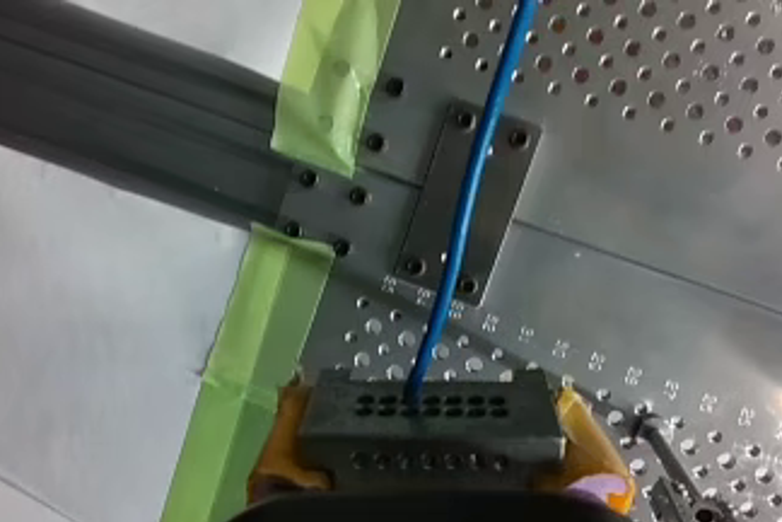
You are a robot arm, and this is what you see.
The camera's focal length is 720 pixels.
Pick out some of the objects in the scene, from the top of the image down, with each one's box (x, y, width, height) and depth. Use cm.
green tape: [273, 0, 128, 176]; 39.0 cm
gray metal plate: [396, 104, 145, 200]; 39.2 cm

